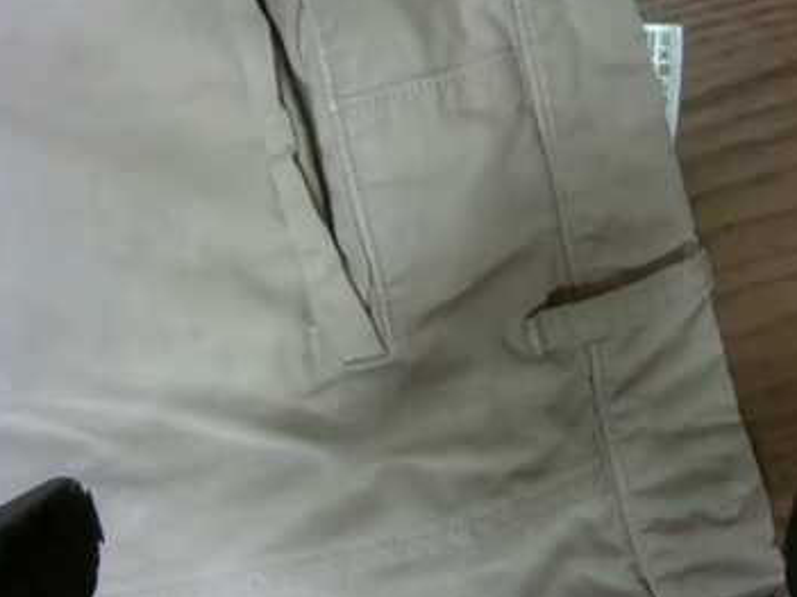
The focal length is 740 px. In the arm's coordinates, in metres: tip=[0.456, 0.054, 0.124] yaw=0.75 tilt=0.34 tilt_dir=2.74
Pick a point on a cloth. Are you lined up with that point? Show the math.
Cloth: at (207, 230)
Spot straight below the gripper: (505, 317)
Error right in the picture ≈ -0.095 m
Error up in the picture ≈ 0.024 m
Picture right, in the arm's axes = (cos(yaw), sin(yaw)) = (cos(0.75), sin(0.75)) = (0.732, 0.682)
Picture up, in the arm's axes = (-sin(yaw), cos(yaw)) = (-0.682, 0.732)
Move = error right * picture right + error up * picture up = -0.095 * (0.732, 0.682) + 0.024 * (-0.682, 0.732) = (-0.086, -0.047) m
Target = tip + move = (0.456, 0.054) + (-0.086, -0.047) = (0.370, 0.007) m
Distance to move = sqrt((-0.086)^2 + (-0.047)^2) = 0.098 m
Lined up (within 0.02 m)? 0.098 >= 0.02, so no
